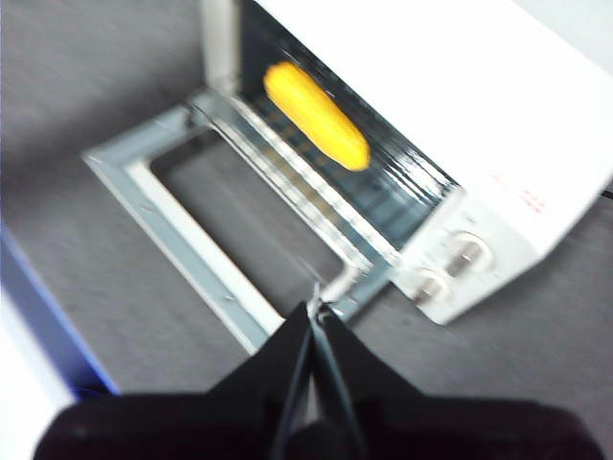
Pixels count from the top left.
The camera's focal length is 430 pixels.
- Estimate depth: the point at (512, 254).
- 12 in
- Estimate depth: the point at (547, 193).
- 12 in
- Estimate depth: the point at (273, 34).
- 18 in
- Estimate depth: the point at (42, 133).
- 19 in
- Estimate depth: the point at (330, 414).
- 4 in
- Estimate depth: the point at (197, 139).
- 20 in
